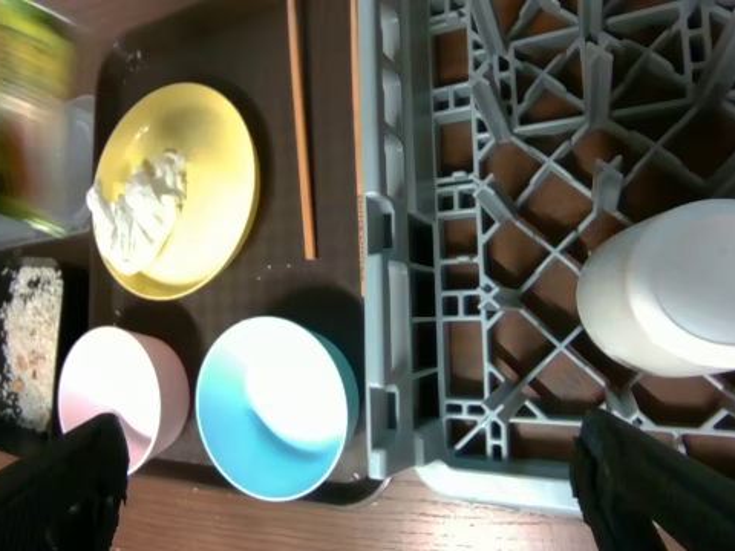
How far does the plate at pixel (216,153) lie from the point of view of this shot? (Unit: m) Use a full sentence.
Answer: The depth of the plate at pixel (216,153) is 0.408 m.
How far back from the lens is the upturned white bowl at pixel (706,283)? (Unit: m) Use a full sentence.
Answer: The upturned white bowl at pixel (706,283) appears at a camera distance of 0.169 m.
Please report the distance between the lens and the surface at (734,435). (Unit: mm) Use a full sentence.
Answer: The camera sees the surface at (734,435) at a depth of 255 mm.
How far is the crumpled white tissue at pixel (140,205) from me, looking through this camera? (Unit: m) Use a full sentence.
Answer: The range from the camera to the crumpled white tissue at pixel (140,205) is 0.406 m.
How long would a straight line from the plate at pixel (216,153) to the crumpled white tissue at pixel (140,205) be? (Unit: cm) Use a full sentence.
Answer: The segment joining the plate at pixel (216,153) and the crumpled white tissue at pixel (140,205) has a length of 7.8 cm.
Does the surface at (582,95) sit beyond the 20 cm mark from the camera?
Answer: yes
